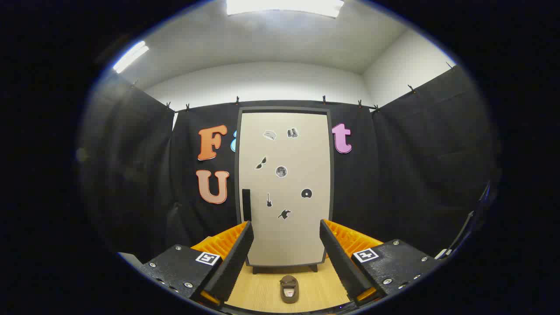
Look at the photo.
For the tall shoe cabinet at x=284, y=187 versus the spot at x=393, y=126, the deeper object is the spot at x=393, y=126.
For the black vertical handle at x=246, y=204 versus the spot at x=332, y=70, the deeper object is the spot at x=332, y=70.
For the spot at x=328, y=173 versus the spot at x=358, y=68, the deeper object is the spot at x=358, y=68.
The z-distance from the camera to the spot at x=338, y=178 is 106.3 centimetres.
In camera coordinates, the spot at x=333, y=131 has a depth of 111.9 centimetres.
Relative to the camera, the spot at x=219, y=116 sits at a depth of 105.2 centimetres.
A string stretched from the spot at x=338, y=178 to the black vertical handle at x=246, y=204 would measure 81.4 centimetres.
